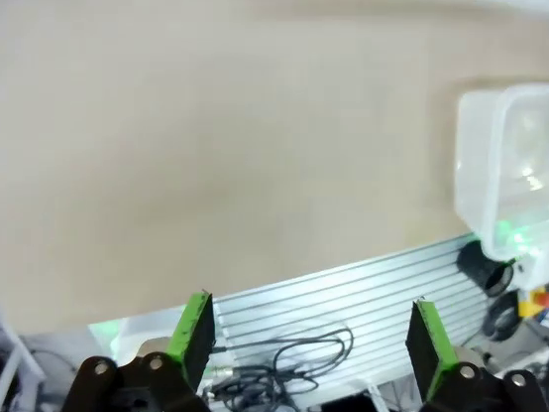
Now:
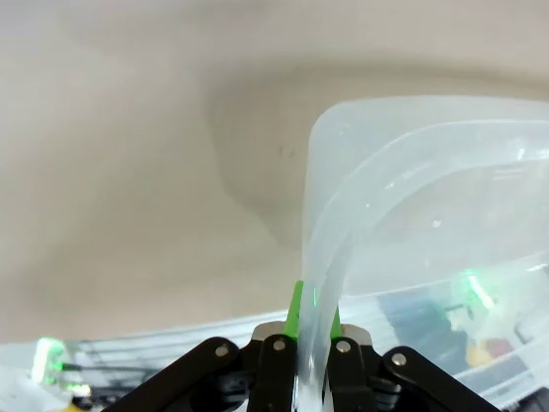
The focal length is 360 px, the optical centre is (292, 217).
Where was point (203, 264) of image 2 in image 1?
[399, 202]
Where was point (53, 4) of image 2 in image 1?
[342, 36]
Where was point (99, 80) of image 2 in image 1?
[366, 84]
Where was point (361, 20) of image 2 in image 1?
[478, 64]
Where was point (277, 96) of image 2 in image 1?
[445, 101]
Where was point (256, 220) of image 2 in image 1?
[430, 171]
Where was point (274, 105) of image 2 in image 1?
[444, 105]
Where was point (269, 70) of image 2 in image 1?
[443, 88]
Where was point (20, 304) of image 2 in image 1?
[252, 250]
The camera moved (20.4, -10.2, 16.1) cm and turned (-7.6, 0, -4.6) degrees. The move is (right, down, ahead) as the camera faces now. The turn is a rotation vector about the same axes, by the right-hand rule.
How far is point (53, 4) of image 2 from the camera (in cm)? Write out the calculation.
Match in image 1: (342, 36)
Lens distortion: too large to triangulate
Estimated depth: about 14.5 cm
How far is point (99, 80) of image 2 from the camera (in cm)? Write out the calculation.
Match in image 1: (366, 84)
Lens distortion: too large to triangulate
Estimated depth: about 17.9 cm
